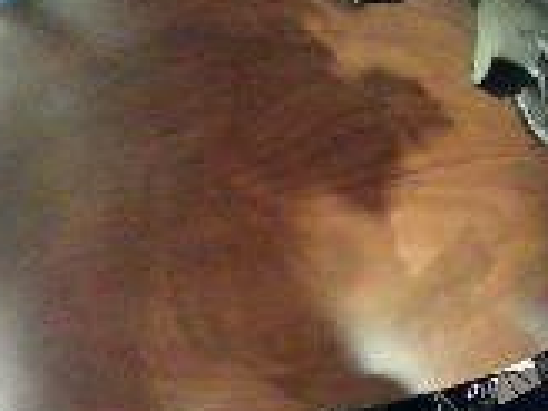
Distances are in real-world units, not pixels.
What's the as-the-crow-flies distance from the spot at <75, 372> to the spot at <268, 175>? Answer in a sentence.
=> The direct distance between the spot at <75, 372> and the spot at <268, 175> works out to 17.6 centimetres.
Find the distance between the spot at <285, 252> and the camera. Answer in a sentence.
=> In this image, the depth of the spot at <285, 252> is roughly 12.3 centimetres.
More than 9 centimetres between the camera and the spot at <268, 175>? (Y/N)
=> Y.
